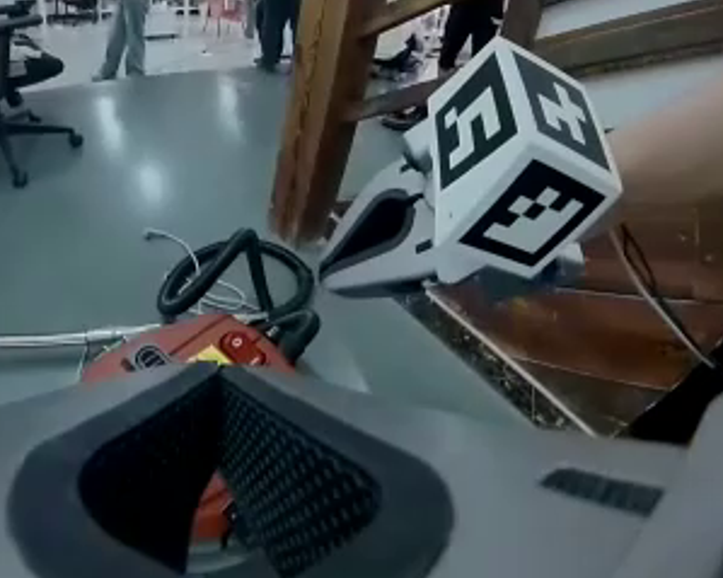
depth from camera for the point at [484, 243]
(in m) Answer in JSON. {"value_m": 0.18}
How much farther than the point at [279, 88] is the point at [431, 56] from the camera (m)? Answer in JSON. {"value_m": 0.96}
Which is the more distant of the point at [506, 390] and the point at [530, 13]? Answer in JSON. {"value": "point at [530, 13]"}
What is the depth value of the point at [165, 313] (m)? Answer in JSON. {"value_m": 0.74}
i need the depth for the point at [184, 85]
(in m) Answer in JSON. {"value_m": 2.01}
